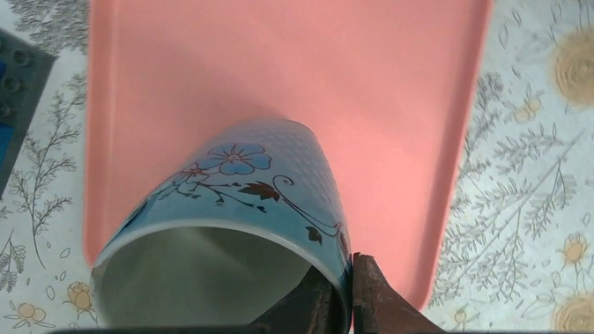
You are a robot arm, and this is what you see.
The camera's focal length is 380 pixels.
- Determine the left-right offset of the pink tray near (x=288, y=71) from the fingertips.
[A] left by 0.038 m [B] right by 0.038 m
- A
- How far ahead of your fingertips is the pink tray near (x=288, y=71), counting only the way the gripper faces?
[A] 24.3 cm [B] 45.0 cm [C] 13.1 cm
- C
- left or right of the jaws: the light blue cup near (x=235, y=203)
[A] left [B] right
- A
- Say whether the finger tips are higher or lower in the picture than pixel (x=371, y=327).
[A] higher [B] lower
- A
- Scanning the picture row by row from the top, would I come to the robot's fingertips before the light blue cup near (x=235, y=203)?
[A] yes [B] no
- B
